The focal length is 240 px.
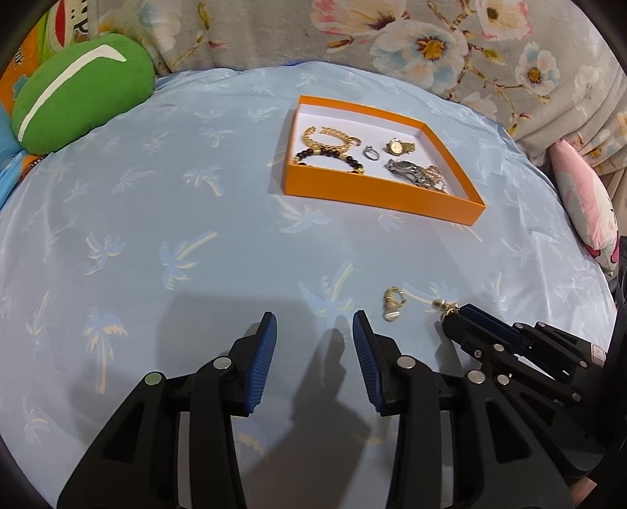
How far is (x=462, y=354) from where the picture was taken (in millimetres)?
137

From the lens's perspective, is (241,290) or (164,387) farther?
(241,290)

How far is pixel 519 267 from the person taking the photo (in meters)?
0.202

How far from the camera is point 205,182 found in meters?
0.198

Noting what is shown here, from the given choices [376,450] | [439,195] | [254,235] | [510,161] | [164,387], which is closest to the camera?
[164,387]

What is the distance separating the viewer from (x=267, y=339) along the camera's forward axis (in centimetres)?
10.1

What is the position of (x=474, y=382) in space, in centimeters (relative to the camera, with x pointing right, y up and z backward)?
(5.5, -4.4, -6.1)

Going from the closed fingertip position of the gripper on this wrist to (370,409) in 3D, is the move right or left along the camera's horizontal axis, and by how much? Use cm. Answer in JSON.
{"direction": "right", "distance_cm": 3.2}

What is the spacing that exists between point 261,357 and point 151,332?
3.17 inches

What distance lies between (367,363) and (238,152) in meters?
0.236

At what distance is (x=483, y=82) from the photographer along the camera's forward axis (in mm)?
360

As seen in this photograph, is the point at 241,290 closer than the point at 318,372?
No

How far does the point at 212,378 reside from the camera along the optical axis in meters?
0.067

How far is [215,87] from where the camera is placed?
0.318 meters

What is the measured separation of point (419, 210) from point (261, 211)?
14.5cm

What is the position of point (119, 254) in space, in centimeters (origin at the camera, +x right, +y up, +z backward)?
(-14.7, 0.0, -13.9)

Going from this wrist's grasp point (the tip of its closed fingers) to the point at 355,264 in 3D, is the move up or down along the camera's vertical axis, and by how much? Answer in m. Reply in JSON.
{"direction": "up", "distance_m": 0.027}

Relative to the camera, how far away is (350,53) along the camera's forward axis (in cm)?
37.4

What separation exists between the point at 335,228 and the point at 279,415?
0.137 m

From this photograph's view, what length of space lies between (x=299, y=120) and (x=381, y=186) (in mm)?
185

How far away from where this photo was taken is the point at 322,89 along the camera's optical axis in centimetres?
35.7

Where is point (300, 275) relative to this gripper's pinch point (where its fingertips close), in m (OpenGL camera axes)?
(-0.008, 0.021, -0.026)

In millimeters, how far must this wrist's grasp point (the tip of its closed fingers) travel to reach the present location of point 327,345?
19

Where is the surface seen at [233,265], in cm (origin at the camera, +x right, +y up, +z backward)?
(-5.3, -0.7, -15.3)

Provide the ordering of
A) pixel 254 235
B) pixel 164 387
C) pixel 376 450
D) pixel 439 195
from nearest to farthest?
1. pixel 164 387
2. pixel 376 450
3. pixel 254 235
4. pixel 439 195

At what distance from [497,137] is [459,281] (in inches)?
23.66

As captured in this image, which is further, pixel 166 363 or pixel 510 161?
pixel 510 161
